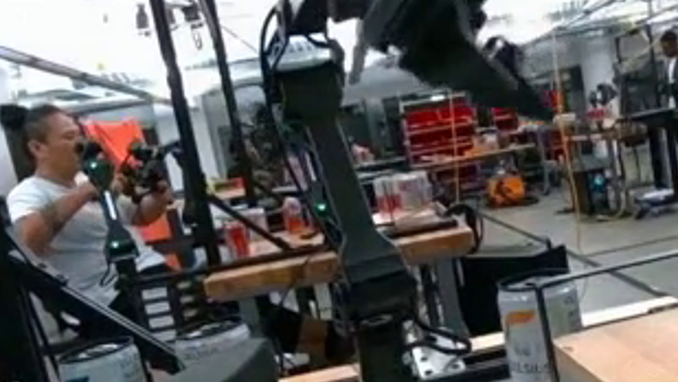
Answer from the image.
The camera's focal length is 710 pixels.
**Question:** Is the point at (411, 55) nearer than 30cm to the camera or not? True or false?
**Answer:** false

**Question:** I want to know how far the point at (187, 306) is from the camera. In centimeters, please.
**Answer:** about 219cm

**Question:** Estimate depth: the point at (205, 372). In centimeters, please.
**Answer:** about 9cm

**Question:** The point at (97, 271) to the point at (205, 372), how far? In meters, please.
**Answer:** about 2.56m

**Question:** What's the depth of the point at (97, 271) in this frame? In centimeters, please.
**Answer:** about 252cm

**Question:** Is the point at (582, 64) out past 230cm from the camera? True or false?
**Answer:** true

